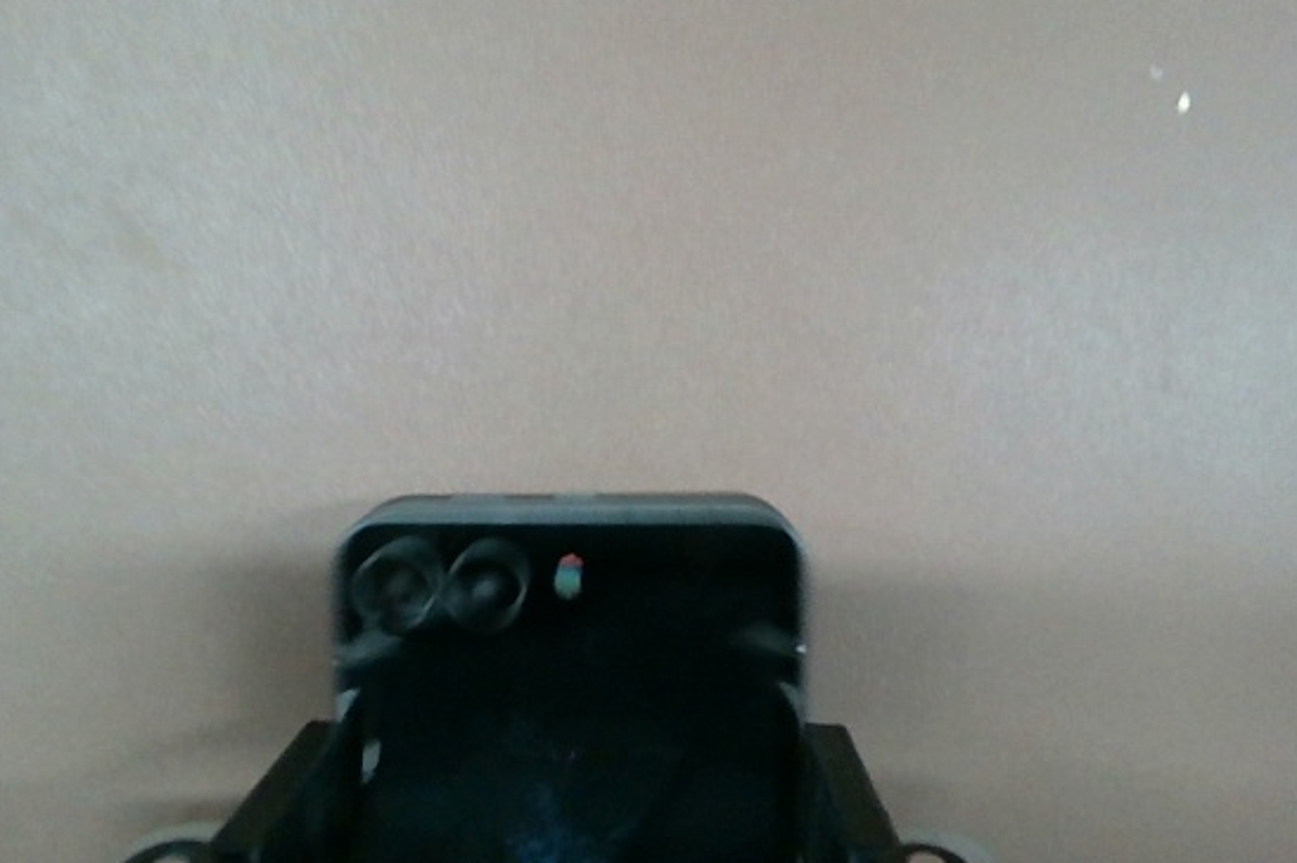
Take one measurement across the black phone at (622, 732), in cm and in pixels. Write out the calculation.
Physical size ≈ 6.3 cm
Endpoints: (363, 732), (800, 732)
Apparent size = 800 − 363 = 437 px
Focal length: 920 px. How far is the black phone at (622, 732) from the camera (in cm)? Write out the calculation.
Distance from the camera = focal length × physical size / apparent size = 920 × 6.3 / 437 = 13.3 cm
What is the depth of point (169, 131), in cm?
15.1
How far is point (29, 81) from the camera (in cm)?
14.7
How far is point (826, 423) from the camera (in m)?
0.176
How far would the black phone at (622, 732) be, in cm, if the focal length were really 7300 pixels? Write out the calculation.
Distance from the camera = focal length × physical size / apparent size = 7300 × 6.3 / 437 = 105.2 cm
